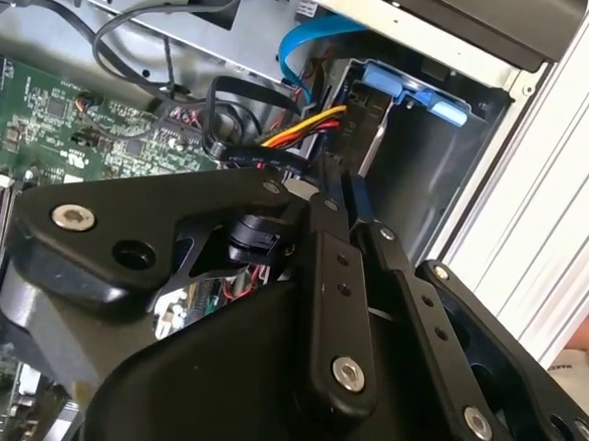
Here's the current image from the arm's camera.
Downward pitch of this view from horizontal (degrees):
67
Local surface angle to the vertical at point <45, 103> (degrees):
87
